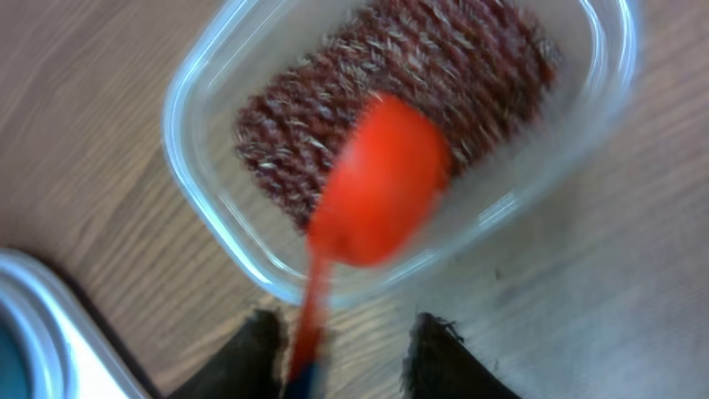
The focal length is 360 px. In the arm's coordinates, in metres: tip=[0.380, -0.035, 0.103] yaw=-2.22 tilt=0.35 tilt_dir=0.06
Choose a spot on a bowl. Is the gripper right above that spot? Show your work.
Bowl: pixel (261, 31)
Where the gripper would land: (399, 227)
Error right in the picture: about -0.081 m
Error up in the picture: about 0.110 m
Picture right, in the arm's axes = (cos(yaw), sin(yaw)) = (cos(-2.22), sin(-2.22)) = (-0.605, -0.797)
Picture up, in the arm's axes = (-sin(yaw), cos(yaw)) = (0.797, -0.605)
Move = error right * picture right + error up * picture up = -0.081 * (-0.605, -0.797) + 0.110 * (0.797, -0.605) = (0.137, -0.002) m
New position = tip + move = (0.380, -0.035) + (0.137, -0.002) = (0.517, -0.037) m
Distance to move = sqrt(0.137^2 + (-0.002)^2) = 0.137 m
Lined up (within 0.02 m)? 0.137 >= 0.02, so no
